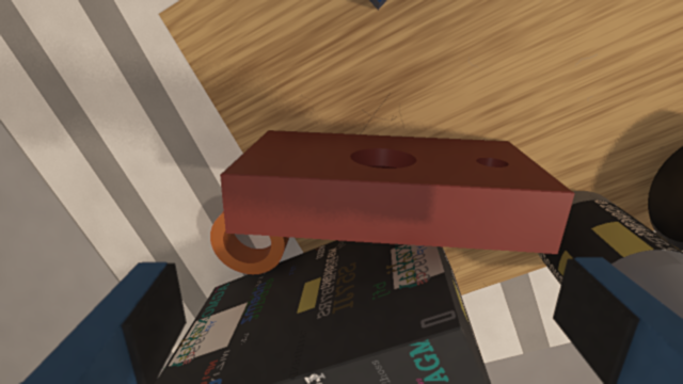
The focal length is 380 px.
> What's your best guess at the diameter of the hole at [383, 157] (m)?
0.03m
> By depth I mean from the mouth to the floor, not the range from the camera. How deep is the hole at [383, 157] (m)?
0.01m
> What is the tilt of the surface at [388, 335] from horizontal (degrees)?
90 degrees
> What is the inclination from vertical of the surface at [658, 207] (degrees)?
0 degrees
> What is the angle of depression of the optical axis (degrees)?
67 degrees
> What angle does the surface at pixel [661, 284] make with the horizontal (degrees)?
59 degrees
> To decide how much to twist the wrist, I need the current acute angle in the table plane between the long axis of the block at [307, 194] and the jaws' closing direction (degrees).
2 degrees
